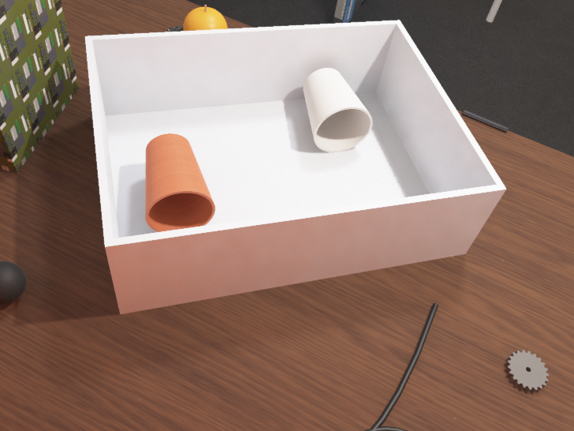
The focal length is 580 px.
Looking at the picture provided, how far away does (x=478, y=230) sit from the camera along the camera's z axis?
650 mm

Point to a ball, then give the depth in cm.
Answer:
(2, 282), 55.4 cm

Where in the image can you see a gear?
(527, 371)

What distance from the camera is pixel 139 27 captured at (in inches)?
34.92

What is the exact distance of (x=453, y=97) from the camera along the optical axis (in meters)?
1.96

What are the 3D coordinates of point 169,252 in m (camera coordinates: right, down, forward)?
(-0.107, 0.033, 0.527)

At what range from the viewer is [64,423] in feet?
1.70

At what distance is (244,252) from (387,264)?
18.6 centimetres

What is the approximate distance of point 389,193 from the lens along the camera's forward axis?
28.80 inches

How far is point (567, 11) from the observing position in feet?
7.89

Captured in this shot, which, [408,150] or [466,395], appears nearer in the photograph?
[466,395]

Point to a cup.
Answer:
(175, 178)

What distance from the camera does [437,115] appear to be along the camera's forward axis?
69.4 centimetres

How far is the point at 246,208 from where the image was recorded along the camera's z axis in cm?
69.0

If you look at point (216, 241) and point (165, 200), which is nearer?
point (216, 241)

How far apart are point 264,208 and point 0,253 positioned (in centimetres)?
29.1

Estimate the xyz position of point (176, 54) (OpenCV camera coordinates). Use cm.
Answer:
(-13.6, -19.8, 71.1)

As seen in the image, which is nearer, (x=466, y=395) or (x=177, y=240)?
(x=177, y=240)

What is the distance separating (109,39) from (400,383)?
0.50 metres

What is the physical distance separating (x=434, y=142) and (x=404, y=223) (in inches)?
6.38
